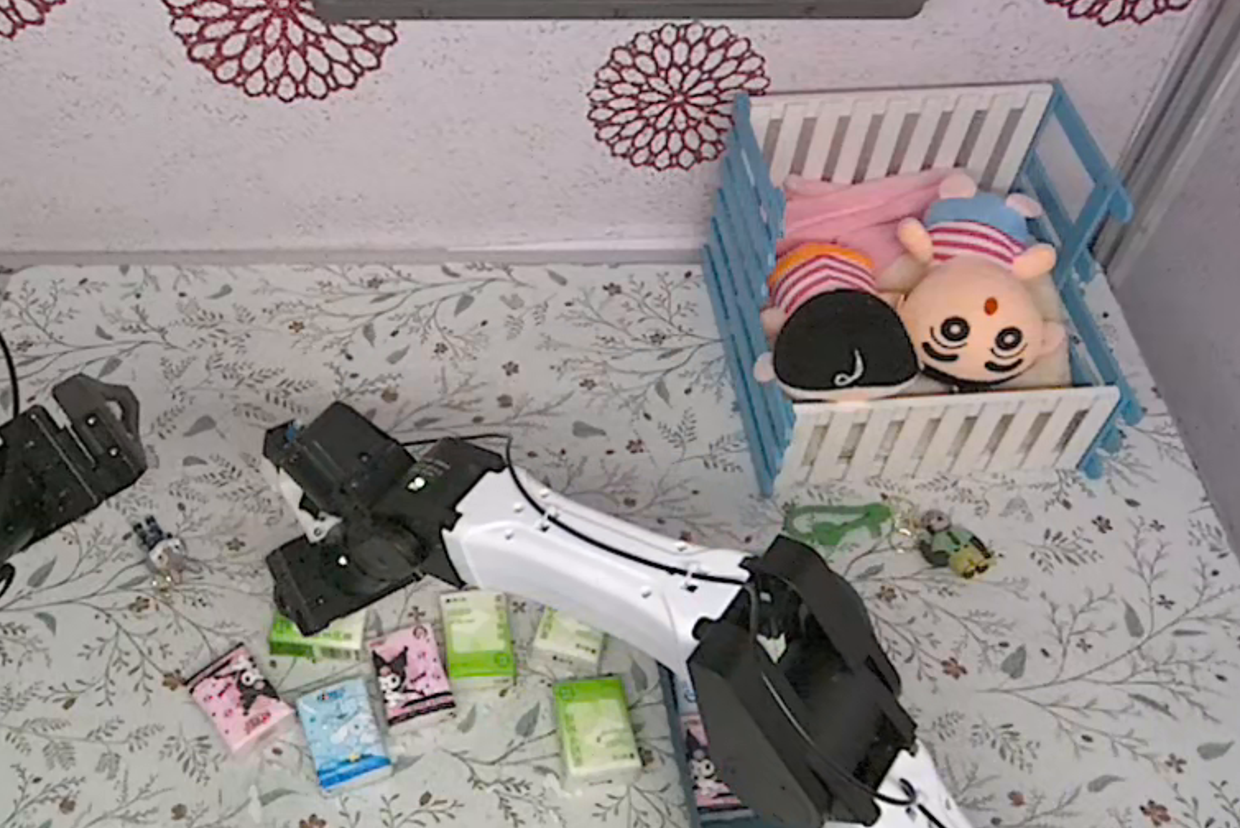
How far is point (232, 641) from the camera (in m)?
0.970
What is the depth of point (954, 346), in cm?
101.8
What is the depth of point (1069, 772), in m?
0.910
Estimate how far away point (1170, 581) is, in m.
1.011
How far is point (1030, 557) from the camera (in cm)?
102.0
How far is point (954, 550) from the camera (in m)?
1.007
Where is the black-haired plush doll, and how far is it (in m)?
(837, 338), 1.019 m
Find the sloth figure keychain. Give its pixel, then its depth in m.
(944, 542), 1.014 m
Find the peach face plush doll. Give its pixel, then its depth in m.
(979, 311), 1.002 m
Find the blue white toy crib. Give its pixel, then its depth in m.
(1030, 137), 1.125 m
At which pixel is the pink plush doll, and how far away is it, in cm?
(841, 234), 114.0 cm
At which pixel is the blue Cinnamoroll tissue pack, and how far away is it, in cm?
(344, 733), 89.9 cm
